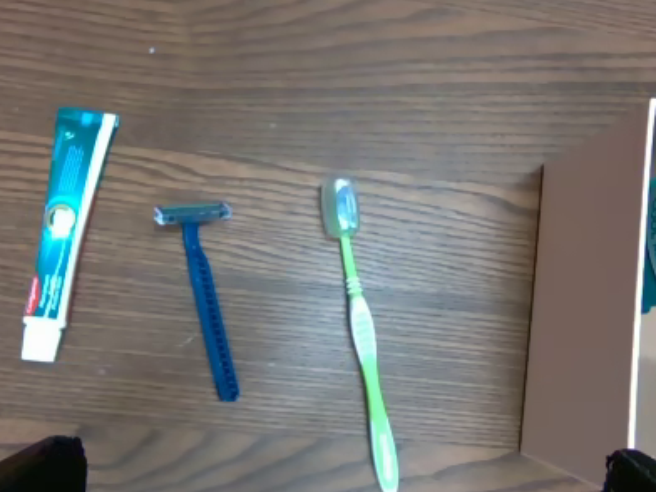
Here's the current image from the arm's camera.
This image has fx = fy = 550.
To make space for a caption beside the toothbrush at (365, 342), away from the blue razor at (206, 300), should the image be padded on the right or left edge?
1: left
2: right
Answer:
2
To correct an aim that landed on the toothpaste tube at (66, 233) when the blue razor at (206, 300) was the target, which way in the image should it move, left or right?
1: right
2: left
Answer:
1
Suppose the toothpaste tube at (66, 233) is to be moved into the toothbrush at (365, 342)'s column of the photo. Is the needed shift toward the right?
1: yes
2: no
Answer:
1
